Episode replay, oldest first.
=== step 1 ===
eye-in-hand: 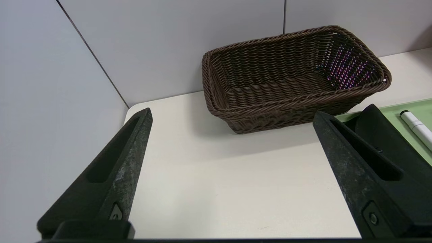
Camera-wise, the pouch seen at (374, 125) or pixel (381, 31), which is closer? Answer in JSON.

{"estimate": "pouch seen at (374, 125)"}

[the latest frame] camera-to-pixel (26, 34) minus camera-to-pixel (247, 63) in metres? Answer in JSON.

{"estimate_m": -0.173}

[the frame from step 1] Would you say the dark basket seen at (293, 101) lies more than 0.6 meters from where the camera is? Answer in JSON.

{"estimate": false}

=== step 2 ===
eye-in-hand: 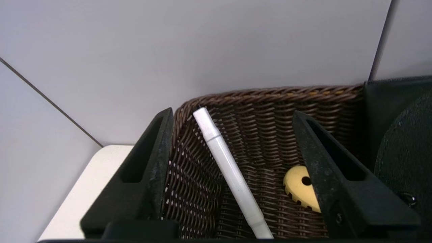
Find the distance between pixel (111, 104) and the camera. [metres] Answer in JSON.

{"estimate_m": 0.297}

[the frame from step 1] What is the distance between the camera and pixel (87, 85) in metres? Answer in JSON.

{"estimate_m": 0.428}

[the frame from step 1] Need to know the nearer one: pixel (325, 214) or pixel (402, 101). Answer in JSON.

{"estimate": "pixel (325, 214)"}

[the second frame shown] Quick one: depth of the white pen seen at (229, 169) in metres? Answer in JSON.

{"estimate_m": 0.202}

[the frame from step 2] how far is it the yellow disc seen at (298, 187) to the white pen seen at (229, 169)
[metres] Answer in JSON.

{"estimate_m": 0.075}

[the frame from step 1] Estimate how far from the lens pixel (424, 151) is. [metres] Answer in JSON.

{"estimate_m": 0.344}

